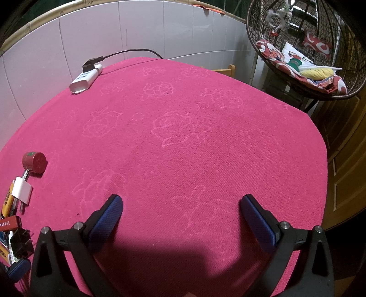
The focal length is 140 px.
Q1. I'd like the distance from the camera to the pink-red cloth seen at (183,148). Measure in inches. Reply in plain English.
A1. Somewhere near 5.8 inches.

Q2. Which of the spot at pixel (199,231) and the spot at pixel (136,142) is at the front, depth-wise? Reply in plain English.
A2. That's the spot at pixel (199,231).

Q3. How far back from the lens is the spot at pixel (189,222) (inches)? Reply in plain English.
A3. The depth is 4.0 inches.

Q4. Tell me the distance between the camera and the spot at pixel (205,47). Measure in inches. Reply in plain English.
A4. It's 25.2 inches away.

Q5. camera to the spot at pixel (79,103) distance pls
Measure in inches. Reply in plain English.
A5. I'd say 8.5 inches.

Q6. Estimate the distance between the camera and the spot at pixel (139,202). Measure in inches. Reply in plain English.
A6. Somewhere near 4.4 inches.

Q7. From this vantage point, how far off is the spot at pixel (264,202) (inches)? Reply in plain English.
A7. The spot at pixel (264,202) sits about 4.3 inches away.

